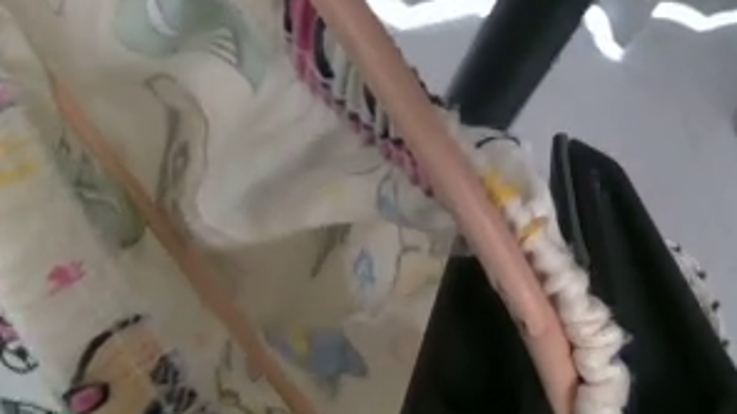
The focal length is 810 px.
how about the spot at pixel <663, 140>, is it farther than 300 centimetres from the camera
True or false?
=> False
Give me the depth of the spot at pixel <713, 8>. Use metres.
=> Approx. 1.530 metres
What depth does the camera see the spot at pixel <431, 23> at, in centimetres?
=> Approx. 140.4 centimetres
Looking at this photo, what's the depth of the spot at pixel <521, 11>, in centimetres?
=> Approx. 19.3 centimetres
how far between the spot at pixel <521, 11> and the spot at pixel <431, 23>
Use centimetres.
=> Approx. 124.4 centimetres
